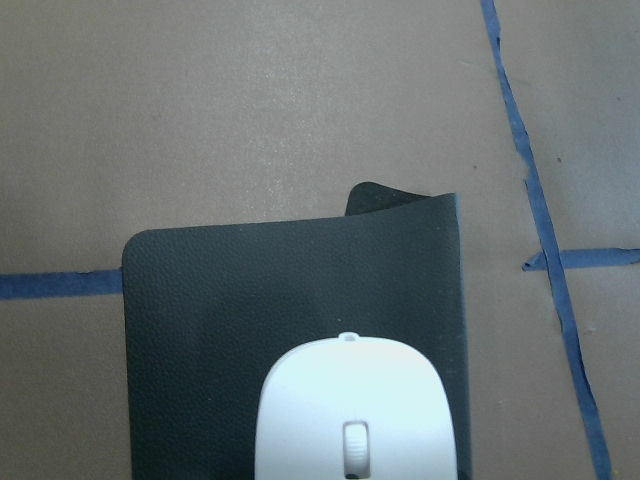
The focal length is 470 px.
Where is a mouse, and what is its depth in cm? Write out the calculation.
Location: (354, 407)
Endpoints: (259, 406), (448, 406)
Apparent size = 448 - 259 = 189 px
Actual size ≈ 5.5 cm
Depth = focal length * actual size / apparent size = 470 * 5.5 / 189 = 13.7 cm
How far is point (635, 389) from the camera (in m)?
0.228
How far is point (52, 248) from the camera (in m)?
0.183
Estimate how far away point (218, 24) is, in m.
0.234
